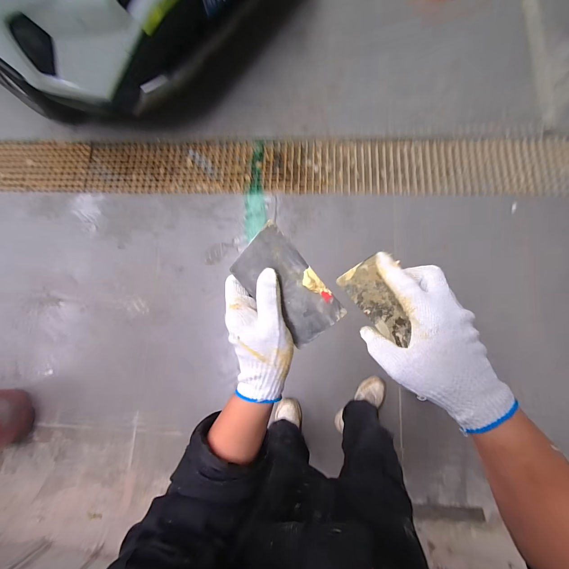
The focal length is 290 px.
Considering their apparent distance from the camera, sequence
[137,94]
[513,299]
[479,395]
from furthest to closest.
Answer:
1. [513,299]
2. [137,94]
3. [479,395]

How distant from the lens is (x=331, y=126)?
1.474 metres

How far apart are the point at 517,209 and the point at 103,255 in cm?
195.9

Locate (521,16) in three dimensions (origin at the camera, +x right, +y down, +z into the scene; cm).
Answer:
(117.3, -132.4, 143.7)

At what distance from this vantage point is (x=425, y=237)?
1.472 metres

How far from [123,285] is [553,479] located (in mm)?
1551

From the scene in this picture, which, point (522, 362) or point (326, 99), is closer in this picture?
point (522, 362)

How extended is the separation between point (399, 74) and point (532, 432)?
5.833ft

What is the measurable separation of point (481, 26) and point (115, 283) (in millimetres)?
2253

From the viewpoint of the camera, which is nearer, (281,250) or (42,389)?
(281,250)

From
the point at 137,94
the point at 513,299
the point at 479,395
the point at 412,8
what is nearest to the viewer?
the point at 479,395

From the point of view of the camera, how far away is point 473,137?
1.406 m

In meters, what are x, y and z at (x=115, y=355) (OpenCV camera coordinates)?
(-0.797, 0.336, 1.368)

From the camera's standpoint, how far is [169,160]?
4.958 feet

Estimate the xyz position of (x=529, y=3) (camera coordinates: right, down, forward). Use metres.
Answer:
(1.217, -1.396, 1.447)

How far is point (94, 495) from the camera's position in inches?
48.08

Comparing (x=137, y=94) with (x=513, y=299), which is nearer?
(x=137, y=94)

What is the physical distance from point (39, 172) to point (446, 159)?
2061 mm

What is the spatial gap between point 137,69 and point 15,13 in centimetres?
35.4

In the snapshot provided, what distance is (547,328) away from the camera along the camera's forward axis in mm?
1280

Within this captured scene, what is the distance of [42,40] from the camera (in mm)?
1001

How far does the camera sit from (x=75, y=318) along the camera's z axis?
1387mm

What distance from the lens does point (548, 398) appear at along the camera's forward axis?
1.243m
